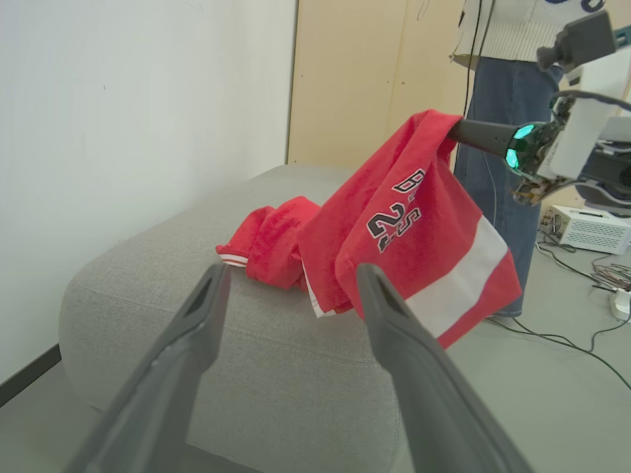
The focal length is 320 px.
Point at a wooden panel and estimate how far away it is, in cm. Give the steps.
Pixel: (353, 79)
Edge pixels: (294, 77), (392, 85)
Size in pixels = √((392 − 294)² + (85 − 77)²) = 98 px
True size ≈ 48.1 cm
Depth = focal length × true size ÷ size in pixels = 320 × 48.1 ÷ 98 = 157.1 cm
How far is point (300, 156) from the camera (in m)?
1.761
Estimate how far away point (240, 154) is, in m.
1.347
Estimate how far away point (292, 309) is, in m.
0.384
